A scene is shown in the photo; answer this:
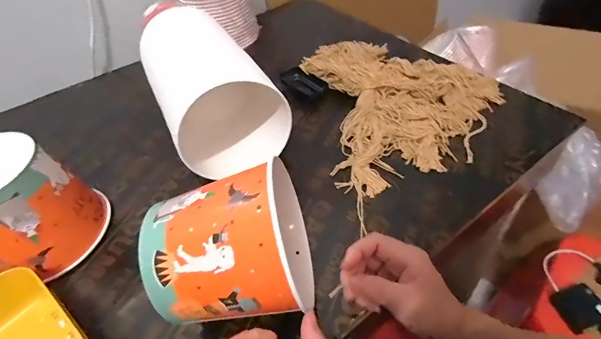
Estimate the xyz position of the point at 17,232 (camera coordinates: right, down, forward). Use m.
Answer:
(-0.326, 0.073, 0.414)

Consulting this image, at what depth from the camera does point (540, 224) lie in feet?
2.67

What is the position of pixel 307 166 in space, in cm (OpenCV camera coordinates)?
(1.3, -0.4, 55.1)

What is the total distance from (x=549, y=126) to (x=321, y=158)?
1.226ft

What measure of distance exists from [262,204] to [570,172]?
602 mm

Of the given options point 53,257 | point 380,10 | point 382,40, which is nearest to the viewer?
point 53,257

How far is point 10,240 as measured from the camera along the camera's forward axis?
0.42 metres

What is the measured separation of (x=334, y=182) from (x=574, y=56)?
1048 millimetres

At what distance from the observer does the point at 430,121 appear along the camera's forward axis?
550 millimetres

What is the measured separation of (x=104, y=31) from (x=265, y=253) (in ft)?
2.58

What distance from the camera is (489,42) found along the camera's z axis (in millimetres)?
1035

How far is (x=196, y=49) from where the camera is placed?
0.60 meters

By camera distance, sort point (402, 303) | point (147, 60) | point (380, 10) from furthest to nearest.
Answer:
point (380, 10) → point (147, 60) → point (402, 303)

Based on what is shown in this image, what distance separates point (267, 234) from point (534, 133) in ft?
1.58

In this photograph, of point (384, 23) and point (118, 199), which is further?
point (384, 23)

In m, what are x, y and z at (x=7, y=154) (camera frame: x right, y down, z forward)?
(-0.356, -0.017, 0.440)

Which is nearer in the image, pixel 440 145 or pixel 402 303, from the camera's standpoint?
pixel 402 303

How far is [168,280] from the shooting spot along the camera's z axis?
31.4 cm

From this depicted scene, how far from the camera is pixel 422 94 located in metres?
0.59

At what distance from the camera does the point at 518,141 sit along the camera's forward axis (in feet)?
1.72

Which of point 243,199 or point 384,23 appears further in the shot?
point 384,23

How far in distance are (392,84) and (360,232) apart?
285 mm

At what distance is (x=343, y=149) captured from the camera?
570 millimetres
